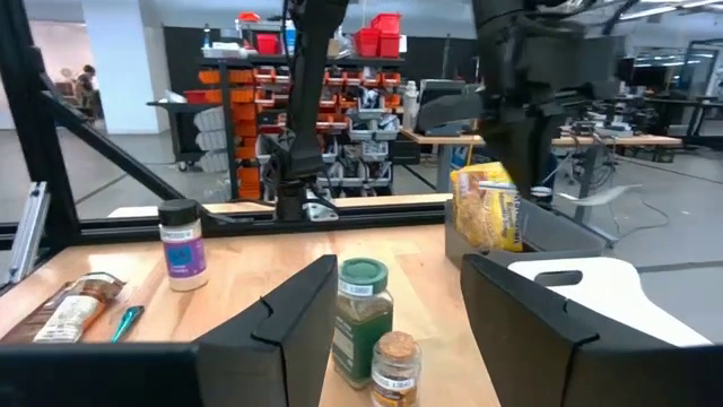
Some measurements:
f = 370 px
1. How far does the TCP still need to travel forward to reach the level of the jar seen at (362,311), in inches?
~6.1 inches.
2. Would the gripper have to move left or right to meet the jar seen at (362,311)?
Left.
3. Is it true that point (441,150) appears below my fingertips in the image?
No.
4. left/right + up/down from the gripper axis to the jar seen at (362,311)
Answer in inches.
Left by 0.5 inches and down by 5.2 inches.
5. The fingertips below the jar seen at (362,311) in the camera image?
No.
